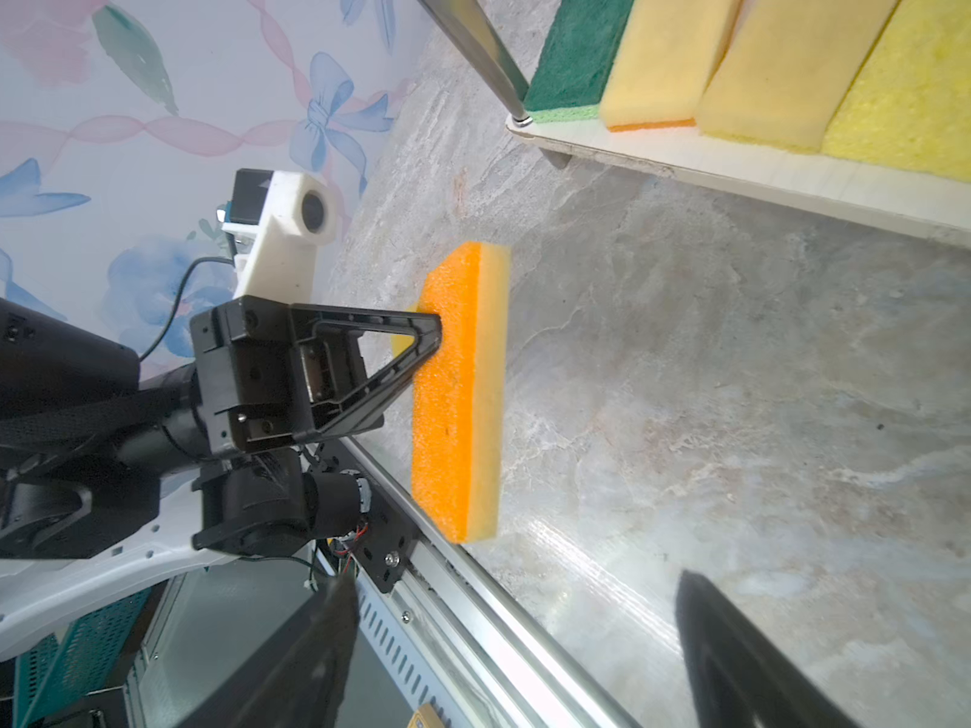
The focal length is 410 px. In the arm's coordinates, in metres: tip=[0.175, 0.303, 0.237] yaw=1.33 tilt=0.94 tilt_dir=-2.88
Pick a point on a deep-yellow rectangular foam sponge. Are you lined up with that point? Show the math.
Deep-yellow rectangular foam sponge: at (800, 47)
Going straight down, the gripper lands at: (696, 536)
Offset right in the image ~ 0.102 m
Offset up in the image ~ 0.237 m
Image right, in the arm's axes = (cos(yaw), sin(yaw)) = (cos(1.33), sin(1.33)) = (0.238, 0.971)
Image up, in the arm's axes = (-sin(yaw), cos(yaw)) = (-0.971, 0.238)
Move = offset right * image right + offset up * image up = 0.102 * (0.238, 0.971) + 0.237 * (-0.971, 0.238) = (-0.206, 0.155) m
New position = tip + move = (0.175, 0.303) + (-0.206, 0.155) = (-0.031, 0.458) m
Length of the move = sqrt((-0.206)**2 + 0.155**2) = 0.258 m
Lined up (within 0.02 m)? 0.258 >= 0.02, so no
